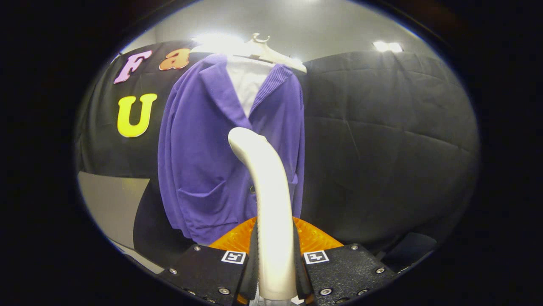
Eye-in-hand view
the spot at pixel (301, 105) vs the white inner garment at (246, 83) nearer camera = white inner garment at (246, 83)
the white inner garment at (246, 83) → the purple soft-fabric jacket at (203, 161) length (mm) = 240
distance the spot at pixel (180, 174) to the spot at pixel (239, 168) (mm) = 142
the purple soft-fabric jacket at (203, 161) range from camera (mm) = 280
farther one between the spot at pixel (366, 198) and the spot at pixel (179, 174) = spot at pixel (366, 198)
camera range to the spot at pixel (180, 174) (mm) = 258
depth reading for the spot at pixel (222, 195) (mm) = 315
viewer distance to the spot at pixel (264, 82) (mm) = 296
